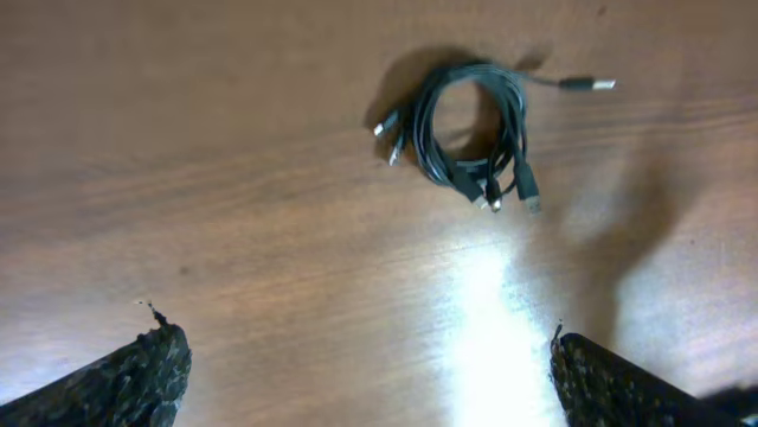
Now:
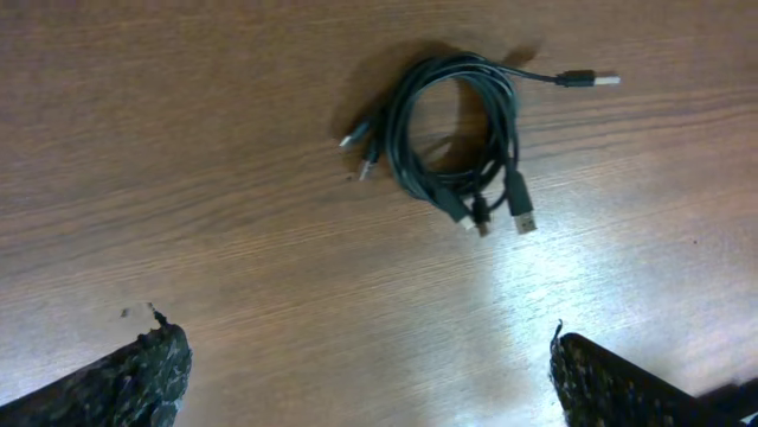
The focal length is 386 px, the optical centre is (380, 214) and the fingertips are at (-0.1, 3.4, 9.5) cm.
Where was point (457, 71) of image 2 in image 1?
[475, 75]
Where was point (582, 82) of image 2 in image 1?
[581, 86]
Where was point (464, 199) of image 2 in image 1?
[480, 183]
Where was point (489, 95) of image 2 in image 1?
[502, 96]
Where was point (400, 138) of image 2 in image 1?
[425, 128]
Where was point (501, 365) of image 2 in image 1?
[508, 349]
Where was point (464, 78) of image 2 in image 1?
[481, 81]
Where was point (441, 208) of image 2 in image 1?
[458, 190]
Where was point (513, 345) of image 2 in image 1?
[521, 329]
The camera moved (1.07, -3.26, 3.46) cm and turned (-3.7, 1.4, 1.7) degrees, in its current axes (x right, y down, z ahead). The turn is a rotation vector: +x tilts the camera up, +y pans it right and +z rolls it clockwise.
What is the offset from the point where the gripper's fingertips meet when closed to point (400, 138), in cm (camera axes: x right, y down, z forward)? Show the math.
In image 1: (425, 128)
Lens distortion: small
With the camera's turn undone = (425, 128) rotated by (3.7, -1.4, -1.7) degrees = (413, 100)
Parallax in y = 100 - 138 = -38 px
Pixels from centre = 100 - 214 = -114 px
Depth = (focal length × move down - pixels from centre × move ahead) / parallax = (386 × (-3.26) - (-114) × 3.46) / (-38) = (-1258.36 - (-394.44)) / (-38) = -863.92 / (-38) = 22.7 cm
Right of the camera = (x - centre x) × depth / focal length = (400 - 380) × 22.7 / 386 = 1.2 cm
Down from the camera = (y - centre y) × depth / focal length = (138 - 214) × 22.7 / 386 = -4.5 cm
Offset = (right, down, depth) - fingertips = (1.2, -4.5, 22.7) - (-0.1, 3.4, 9.5) = (1.3, -7.9, 13.2) cm
Between the fingers? no
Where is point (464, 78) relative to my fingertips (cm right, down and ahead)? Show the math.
In image 1: (481, 81)
Lens distortion: small
With the camera's turn undone = (481, 81) rotated by (3.7, -1.4, -1.7) degrees = (469, 50)
Parallax in y = 50 - 78 = -28 px
Pixels from centre = 50 - 214 = -164 px
Depth = (focal length × move down - pixels from centre × move ahead) / parallax = (386 × (-3.26) - (-164) × 3.46) / (-28) = (-1258.36 - (-567.44)) / (-28) = -690.92 / (-28) = 24.7 cm
Right of the camera = (x - centre x) × depth / focal length = (464 - 380) × 24.7 / 386 = 5.4 cm
Down from the camera = (y - centre y) × depth / focal length = (78 - 214) × 24.7 / 386 = -8.7 cm
Offset = (right, down, depth) - fingertips = (5.4, -8.7, 24.7) - (-0.1, 3.4, 9.5) = (5.5, -12.1, 15.2) cm
Between the fingers? no
